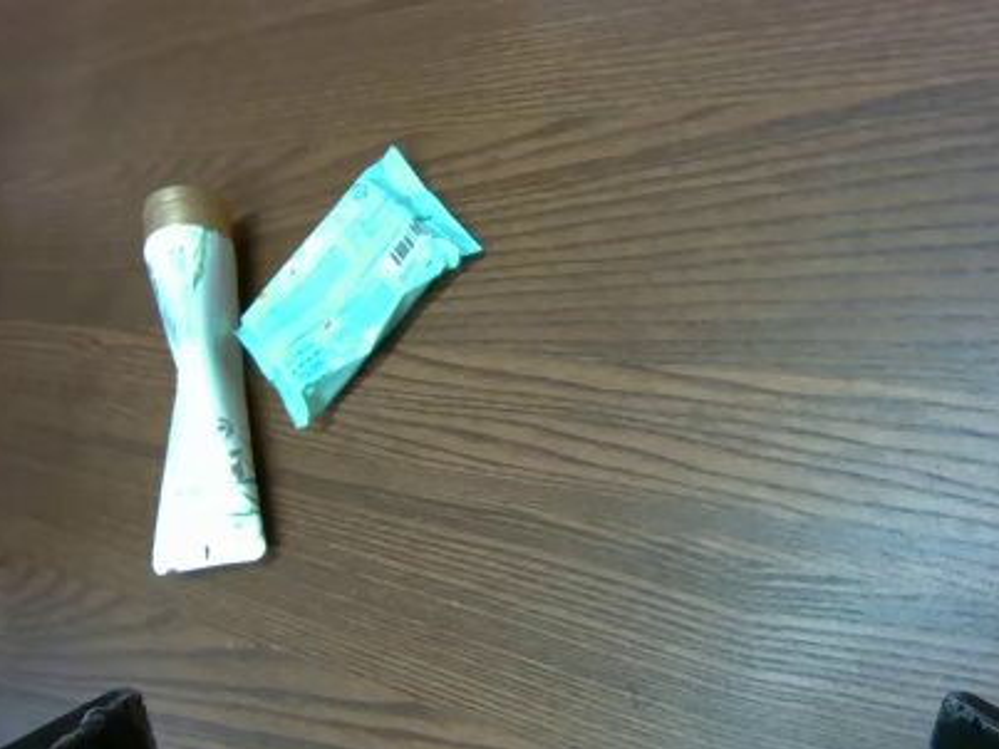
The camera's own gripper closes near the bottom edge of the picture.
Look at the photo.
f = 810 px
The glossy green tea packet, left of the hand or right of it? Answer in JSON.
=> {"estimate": "left"}
